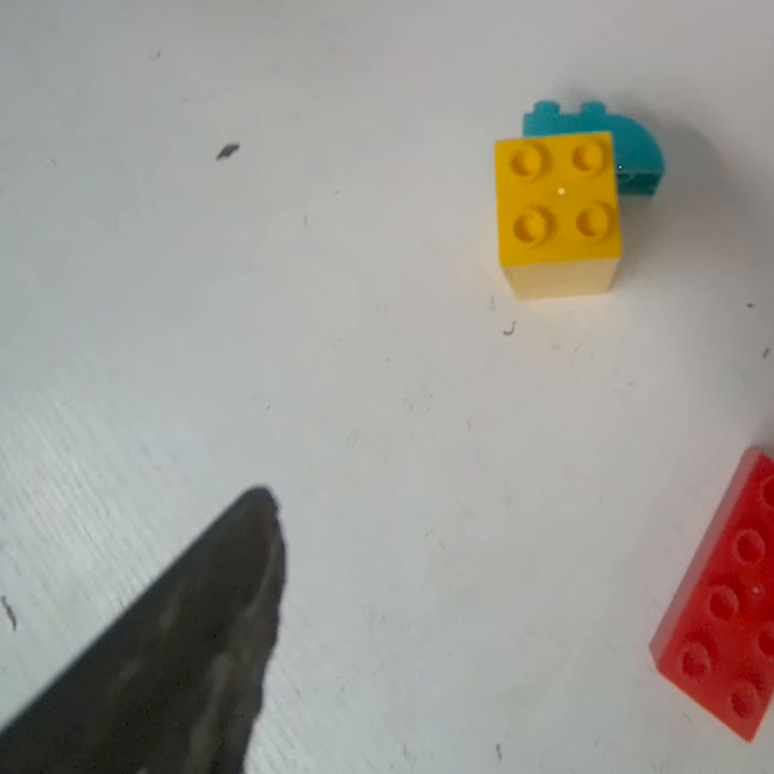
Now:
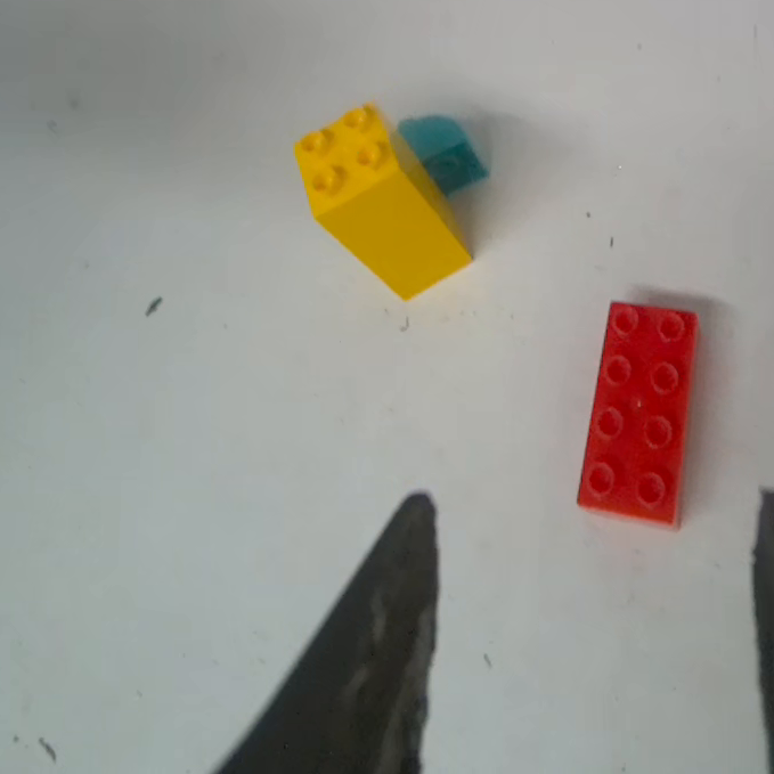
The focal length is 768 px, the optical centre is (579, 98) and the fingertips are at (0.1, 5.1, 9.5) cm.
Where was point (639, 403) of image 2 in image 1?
[758, 592]
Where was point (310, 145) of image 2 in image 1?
[519, 160]
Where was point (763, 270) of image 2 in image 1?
out of view
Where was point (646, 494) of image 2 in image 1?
[738, 705]
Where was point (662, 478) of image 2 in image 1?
[758, 692]
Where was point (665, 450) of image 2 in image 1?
[771, 664]
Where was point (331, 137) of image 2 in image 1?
[547, 162]
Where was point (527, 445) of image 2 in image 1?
[606, 540]
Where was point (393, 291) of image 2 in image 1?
[509, 284]
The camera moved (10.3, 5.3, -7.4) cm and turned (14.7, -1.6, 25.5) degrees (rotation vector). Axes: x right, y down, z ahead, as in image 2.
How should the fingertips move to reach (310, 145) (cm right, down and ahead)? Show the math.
Match in image 1: (519, 160)
Lens distortion: small
Without the rotation = (519, 160) rotated by (-14.7, 1.6, -25.5) degrees = (616, 377)
Shift in x = 616 - 310 = 306 px
Pixels from centre = 616 - 579 = 37 px
Depth = (focal length * move right - pixels from centre * move ahead) / shift = (768 * 10.3 - 37 * (-7.4)) / 306 = (7910.4 - (-273.8)) / 306 = 8184.2 / 306 = 26.7 cm
Right of the camera = (x - centre x) * depth / focal length = (310 - 579) * 26.7 / 768 = -9.4 cm
Down from the camera = (y - centre y) * depth / focal length = (145 - 98) * 26.7 / 768 = 1.6 cm
From the fingertips = (right, down, depth) - fingertips = (-9.4, 1.6, 26.7) - (0.1, 5.1, 9.5) = (-9.5, -3.5, 17.2) cm
Between the fingers? no
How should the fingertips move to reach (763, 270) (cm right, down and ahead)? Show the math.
Match in image 1: out of view, so can't triangulate
Depth ~ 29.8 cm
Right of the camera ~ 7.1 cm
Down from the camera ~ 6.3 cm
From the fingertips = (right, down, depth) - fingertips = (7.1, 6.3, 29.8) - (0.1, 5.1, 9.5) = (7.0, 1.2, 20.3) cm
Between the fingers? no
